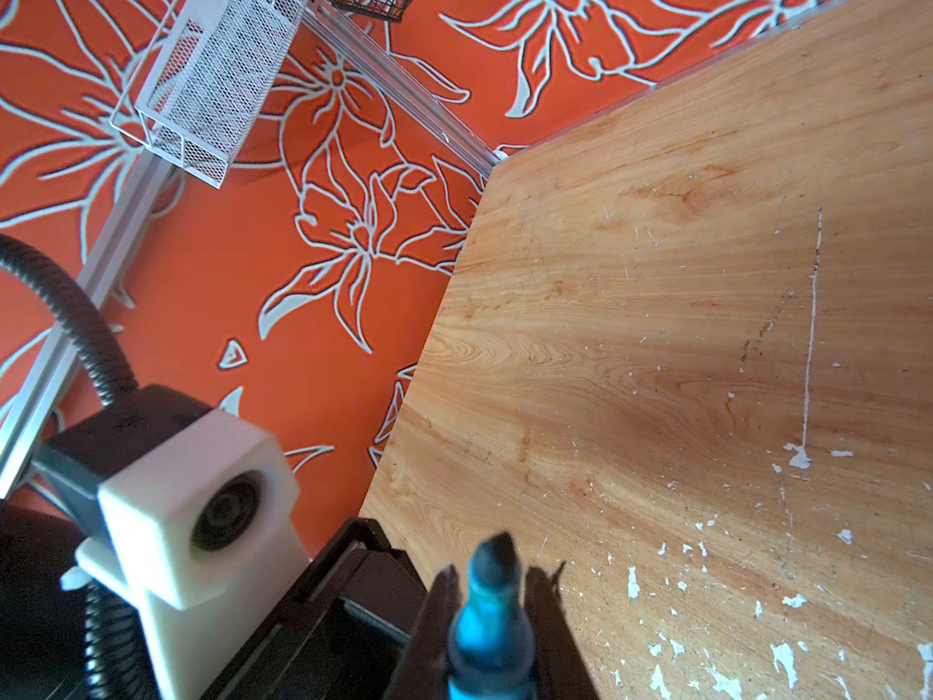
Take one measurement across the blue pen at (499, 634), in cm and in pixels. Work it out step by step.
Actual size: about 1.4 cm
Edge pixels: (448, 639), (532, 632)
Size in the image = sqrt((532 - 448)^2 + (639 - 632)^2) = 84 px
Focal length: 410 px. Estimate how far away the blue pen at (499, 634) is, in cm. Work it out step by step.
Distance from the camera = focal length * actual size / size in the image = 410 * 1.4 / 84 = 6.8 cm
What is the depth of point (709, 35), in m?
0.447
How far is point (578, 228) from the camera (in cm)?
51.0
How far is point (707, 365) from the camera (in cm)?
32.3
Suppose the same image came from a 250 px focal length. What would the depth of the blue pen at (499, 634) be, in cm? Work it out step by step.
Distance from the camera = focal length * actual size / size in the image = 250 * 1.4 / 84 = 4.2 cm
